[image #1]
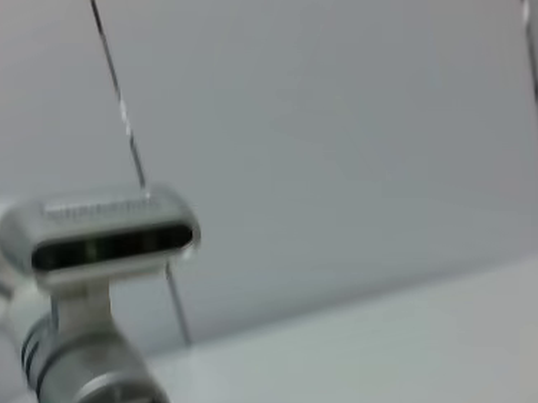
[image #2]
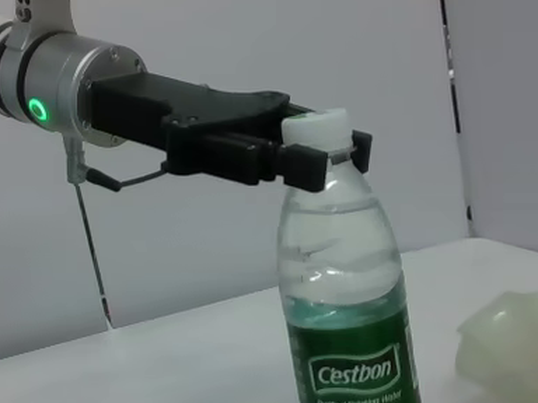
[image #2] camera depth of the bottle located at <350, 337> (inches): 16.0
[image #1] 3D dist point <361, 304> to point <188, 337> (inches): 7.3
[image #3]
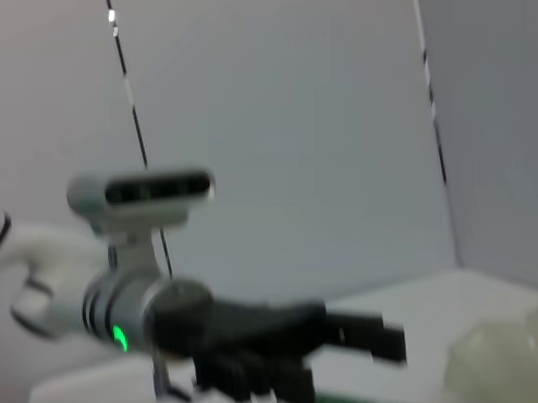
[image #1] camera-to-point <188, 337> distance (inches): 35.8
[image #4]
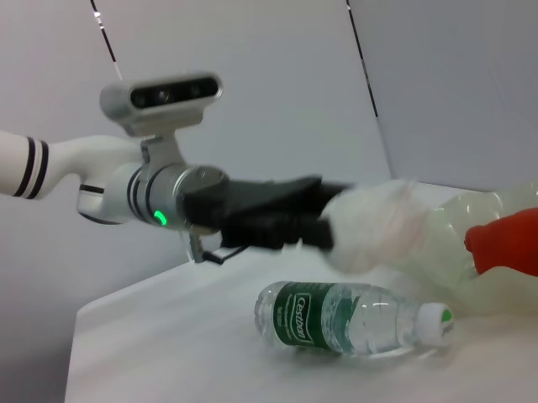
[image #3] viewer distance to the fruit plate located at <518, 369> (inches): 21.2
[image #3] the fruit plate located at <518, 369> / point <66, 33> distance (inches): 25.4
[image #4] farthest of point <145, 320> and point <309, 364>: point <145, 320>
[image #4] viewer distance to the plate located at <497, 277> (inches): 15.6
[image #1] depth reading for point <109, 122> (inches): 33.5
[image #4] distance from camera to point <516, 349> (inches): 15.4
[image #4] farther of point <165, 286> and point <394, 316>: point <165, 286>
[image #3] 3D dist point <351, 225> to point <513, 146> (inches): 9.9
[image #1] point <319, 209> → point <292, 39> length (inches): 6.8
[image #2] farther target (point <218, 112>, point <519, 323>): point <519, 323>
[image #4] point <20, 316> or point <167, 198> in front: point <167, 198>
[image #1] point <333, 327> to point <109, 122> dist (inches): 11.8
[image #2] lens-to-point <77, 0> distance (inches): 32.5
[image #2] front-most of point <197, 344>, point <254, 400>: point <254, 400>
